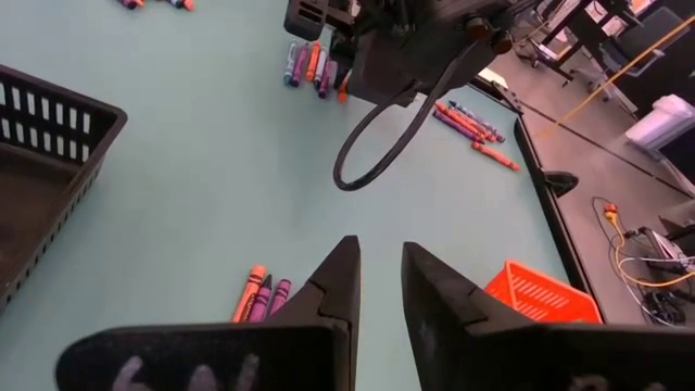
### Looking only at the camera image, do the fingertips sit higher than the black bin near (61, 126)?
No.

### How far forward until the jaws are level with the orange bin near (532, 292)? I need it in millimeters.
Approx. 178 mm.

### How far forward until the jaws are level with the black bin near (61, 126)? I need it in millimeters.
Approx. 113 mm.

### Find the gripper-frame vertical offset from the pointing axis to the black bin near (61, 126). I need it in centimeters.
Up by 2.2 cm.

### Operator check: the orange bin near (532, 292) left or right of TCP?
Right.

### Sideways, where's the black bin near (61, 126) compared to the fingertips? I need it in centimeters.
Left by 18.4 cm.

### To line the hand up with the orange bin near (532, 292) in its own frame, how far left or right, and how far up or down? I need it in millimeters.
Right by 156 mm; down by 142 mm.

